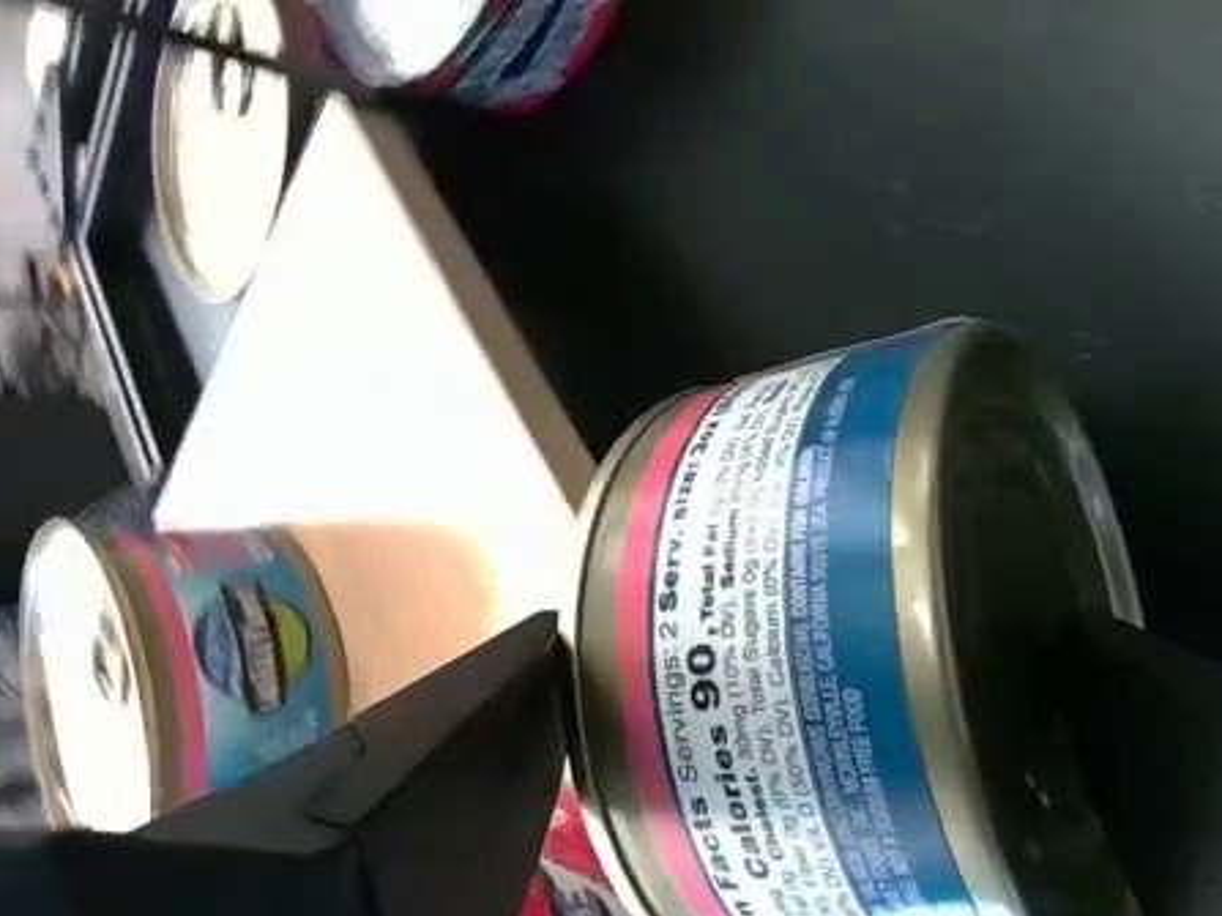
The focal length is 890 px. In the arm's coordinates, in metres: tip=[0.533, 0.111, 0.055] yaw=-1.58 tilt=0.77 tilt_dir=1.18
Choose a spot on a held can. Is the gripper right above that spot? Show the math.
Held can: at (851, 657)
Spot straight below the gripper: (828, 653)
Offset right in the image: about 0.019 m
Offset up in the image: about 0.007 m
Image right, in the arm's axes = (cos(yaw), sin(yaw)) = (cos(-1.58), sin(-1.58)) = (-0.009, -1.000)
Image up, in the arm's axes = (-sin(yaw), cos(yaw)) = (1.000, -0.009)
Move = offset right * image right + offset up * image up = 0.019 * (-0.009, -1.000) + 0.007 * (1.000, -0.009) = (0.007, -0.019) m
Target = tip + move = (0.533, 0.111) + (0.007, -0.019) = (0.540, 0.092) m
Length of the move = sqrt(0.007^2 + (-0.019)^2) = 0.02025 m
Lined up (within 0.02 m)? 0.02025 >= 0.02, so no
